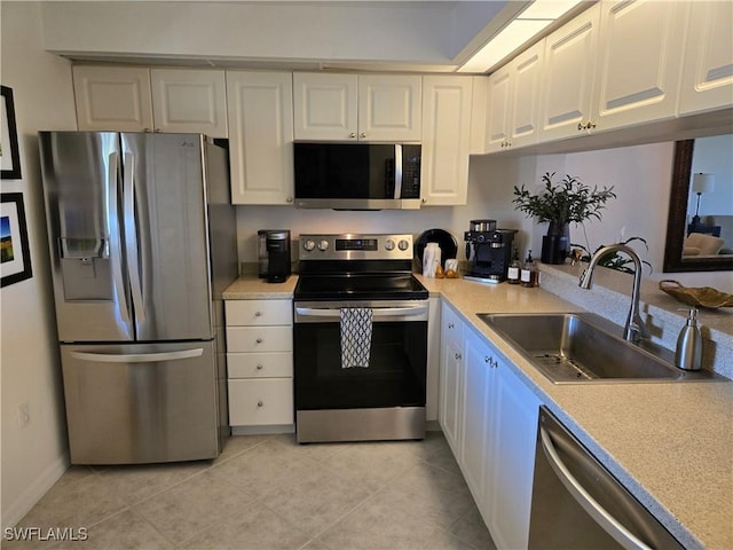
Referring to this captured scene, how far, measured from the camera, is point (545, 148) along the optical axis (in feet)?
7.95

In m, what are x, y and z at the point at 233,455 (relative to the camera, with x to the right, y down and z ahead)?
(-0.76, 1.03, 2.63)

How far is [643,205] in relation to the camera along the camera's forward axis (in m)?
3.02

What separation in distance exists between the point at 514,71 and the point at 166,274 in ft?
6.81

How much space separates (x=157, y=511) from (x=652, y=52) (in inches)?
106

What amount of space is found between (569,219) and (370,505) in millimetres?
1853

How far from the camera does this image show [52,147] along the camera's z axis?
218 centimetres

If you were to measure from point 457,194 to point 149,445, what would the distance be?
90.3 inches

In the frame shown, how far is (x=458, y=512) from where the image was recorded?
85.5 inches

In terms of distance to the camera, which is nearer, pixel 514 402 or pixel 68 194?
pixel 514 402

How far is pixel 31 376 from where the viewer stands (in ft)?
7.31

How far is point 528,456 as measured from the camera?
1.49m

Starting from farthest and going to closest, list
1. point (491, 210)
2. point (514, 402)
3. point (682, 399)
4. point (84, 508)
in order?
point (491, 210) → point (84, 508) → point (514, 402) → point (682, 399)

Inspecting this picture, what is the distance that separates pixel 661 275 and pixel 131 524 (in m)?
3.21

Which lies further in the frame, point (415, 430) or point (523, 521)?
point (415, 430)

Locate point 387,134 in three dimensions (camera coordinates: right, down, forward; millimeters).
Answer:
(128, -850, 2805)

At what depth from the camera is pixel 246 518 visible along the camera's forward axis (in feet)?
7.00

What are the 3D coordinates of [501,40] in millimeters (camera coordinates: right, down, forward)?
(634, -1104, 2182)

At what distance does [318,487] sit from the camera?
7.74 feet

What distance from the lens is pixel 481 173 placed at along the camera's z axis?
3203mm

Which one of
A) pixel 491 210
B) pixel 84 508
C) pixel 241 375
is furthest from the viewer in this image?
pixel 491 210

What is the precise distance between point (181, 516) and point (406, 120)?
2.42 meters

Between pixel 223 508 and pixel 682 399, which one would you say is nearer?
pixel 682 399
